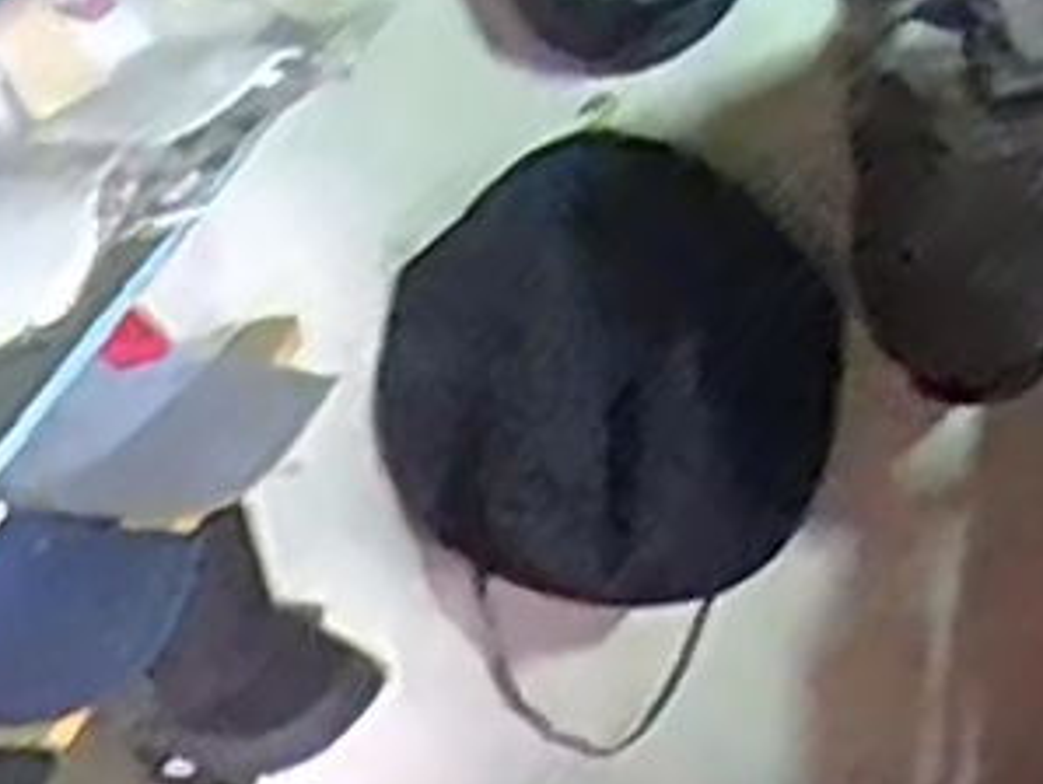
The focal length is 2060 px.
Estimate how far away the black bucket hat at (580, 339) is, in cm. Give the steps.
Opposite edges: (607, 129), (607, 608)
True span ≈ 28.3 cm
Span in pixels = 608 - 129 = 479 px
Distance from the camera = focal length · true span / span in pixels = 2060 · 28.3 / 479 = 121.7 cm
